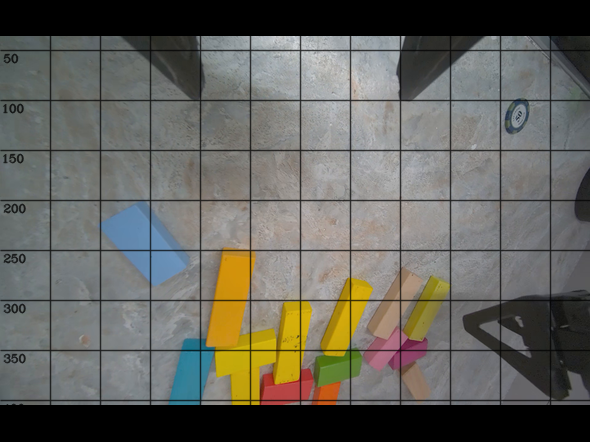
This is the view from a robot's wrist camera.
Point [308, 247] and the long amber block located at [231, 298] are 0.088 metres apart.
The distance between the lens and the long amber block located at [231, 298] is 0.194 metres.
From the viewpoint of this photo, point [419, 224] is 0.266 metres away.
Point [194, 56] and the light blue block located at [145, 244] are 0.138 metres apart.
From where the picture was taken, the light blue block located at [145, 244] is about 0.161 metres away.
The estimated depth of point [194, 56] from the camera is 0.085 metres.
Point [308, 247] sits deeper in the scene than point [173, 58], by 0.153 metres.
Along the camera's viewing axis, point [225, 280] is 0.188 metres out.
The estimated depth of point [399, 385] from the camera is 0.347 metres.
